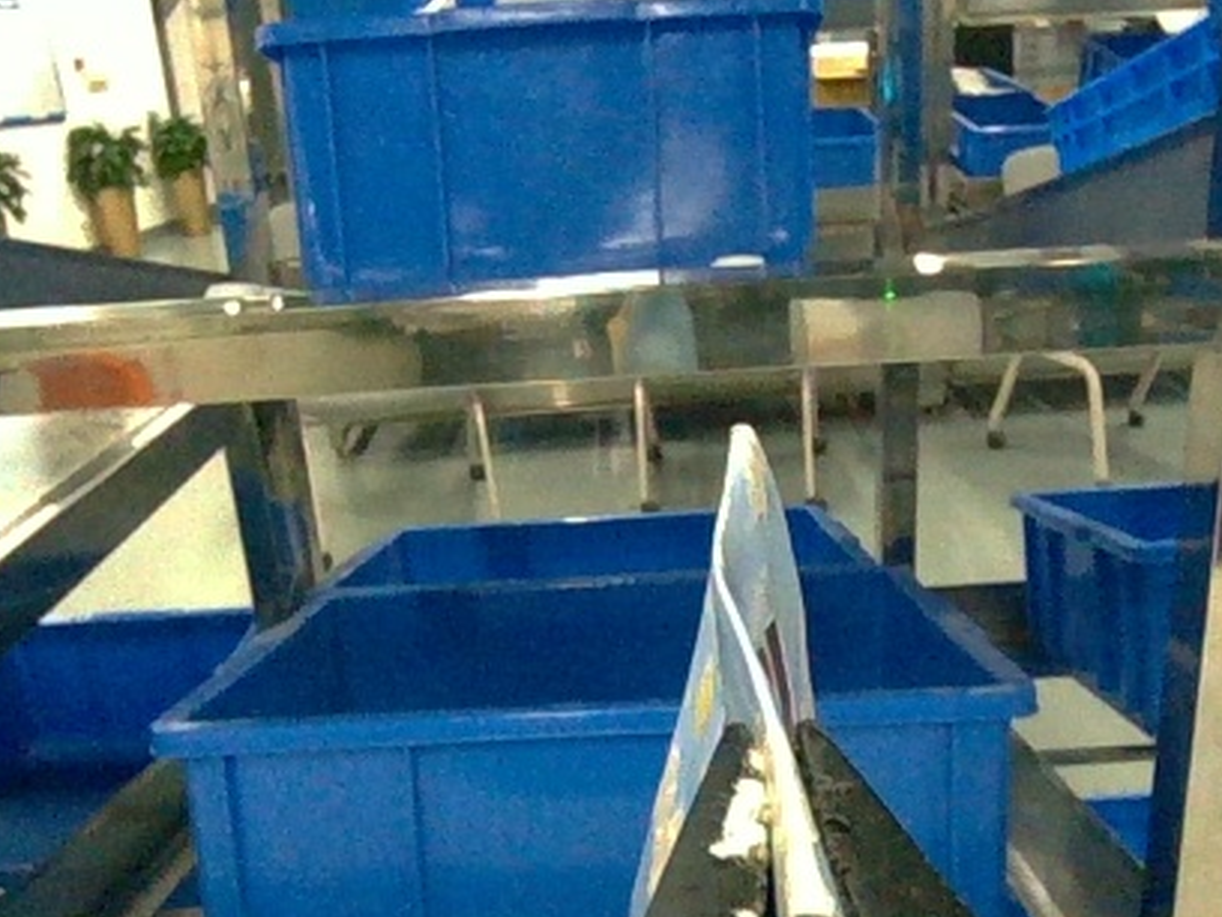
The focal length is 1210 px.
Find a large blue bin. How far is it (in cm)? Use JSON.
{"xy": [567, 139], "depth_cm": 76.1}
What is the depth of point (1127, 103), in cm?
100.8
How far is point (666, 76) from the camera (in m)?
0.75
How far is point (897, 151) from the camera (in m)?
1.14
